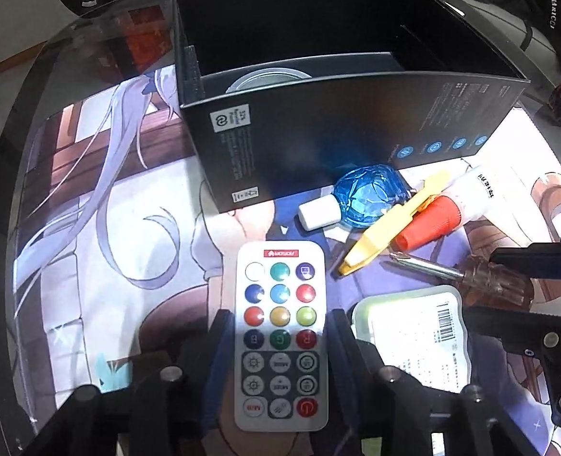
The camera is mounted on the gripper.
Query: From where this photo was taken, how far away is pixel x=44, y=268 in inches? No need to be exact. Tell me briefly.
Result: The distance between the lens and pixel x=44, y=268 is 5 in.
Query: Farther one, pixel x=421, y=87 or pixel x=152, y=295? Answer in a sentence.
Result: Between pixel x=421, y=87 and pixel x=152, y=295, the more distant from the lens is pixel x=152, y=295.
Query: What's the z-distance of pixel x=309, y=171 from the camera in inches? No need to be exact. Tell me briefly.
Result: Pixel x=309, y=171 appears at a camera distance of 5 in.
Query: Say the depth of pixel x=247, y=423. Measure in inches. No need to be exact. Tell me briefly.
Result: The camera's distance to pixel x=247, y=423 comes out to 4 in.
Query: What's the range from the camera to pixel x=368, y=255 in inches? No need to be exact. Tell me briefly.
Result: Pixel x=368, y=255 appears at a camera distance of 5 in.
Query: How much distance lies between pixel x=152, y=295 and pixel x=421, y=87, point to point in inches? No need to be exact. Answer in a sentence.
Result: The real-world distance between pixel x=152, y=295 and pixel x=421, y=87 is approximately 6 in.
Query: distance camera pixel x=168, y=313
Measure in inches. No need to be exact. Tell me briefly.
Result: The distance between the lens and pixel x=168, y=313 is 5 in.
